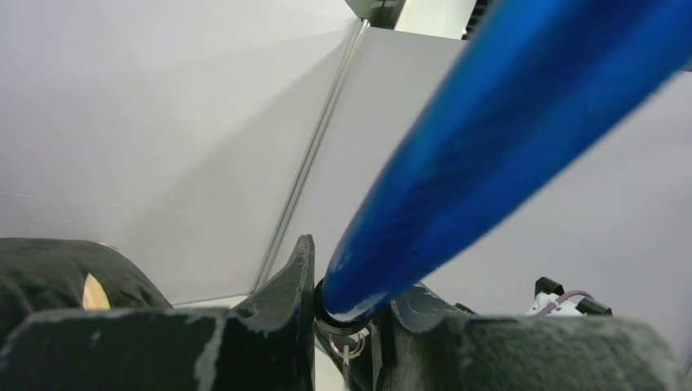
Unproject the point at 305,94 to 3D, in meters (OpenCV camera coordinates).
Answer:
(-0.136, -0.300, 1.037)

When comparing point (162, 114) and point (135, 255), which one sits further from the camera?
point (135, 255)

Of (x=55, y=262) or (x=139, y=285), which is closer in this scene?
(x=55, y=262)

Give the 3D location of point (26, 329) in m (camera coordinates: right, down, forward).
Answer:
(-0.031, 0.013, 0.034)

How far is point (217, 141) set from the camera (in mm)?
842

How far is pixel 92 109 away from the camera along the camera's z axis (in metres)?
0.61

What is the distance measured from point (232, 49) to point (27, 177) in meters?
0.45

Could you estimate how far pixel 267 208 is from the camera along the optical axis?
1076mm

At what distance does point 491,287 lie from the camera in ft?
2.72

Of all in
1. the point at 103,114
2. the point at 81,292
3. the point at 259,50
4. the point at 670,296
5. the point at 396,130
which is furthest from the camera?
the point at 396,130

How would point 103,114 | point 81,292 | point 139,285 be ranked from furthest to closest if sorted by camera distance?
point 103,114, point 139,285, point 81,292

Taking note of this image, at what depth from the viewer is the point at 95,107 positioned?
612mm

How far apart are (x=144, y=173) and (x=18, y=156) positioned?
0.20 meters

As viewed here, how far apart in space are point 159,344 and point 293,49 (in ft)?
3.27

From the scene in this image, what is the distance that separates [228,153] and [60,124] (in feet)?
1.15

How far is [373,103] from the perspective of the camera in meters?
1.06

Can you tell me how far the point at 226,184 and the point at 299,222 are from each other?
28.8 cm

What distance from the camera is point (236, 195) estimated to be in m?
0.95

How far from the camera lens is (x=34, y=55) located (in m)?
0.53

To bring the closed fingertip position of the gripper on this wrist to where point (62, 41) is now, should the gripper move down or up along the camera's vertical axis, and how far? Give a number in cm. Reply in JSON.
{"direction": "up", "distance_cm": 26.1}

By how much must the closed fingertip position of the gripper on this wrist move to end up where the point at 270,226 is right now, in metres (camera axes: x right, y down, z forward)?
(-0.254, 0.076, 0.965)

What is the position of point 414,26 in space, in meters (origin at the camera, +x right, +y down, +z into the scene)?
(0.301, -0.824, 1.696)

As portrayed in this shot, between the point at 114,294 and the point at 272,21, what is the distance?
68.0 centimetres

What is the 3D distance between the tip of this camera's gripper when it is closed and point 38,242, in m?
0.60

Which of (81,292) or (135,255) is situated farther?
(135,255)

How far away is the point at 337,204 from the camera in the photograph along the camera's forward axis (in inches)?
42.07

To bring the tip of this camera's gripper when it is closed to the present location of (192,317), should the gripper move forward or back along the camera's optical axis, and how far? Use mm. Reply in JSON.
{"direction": "back", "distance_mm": 113}
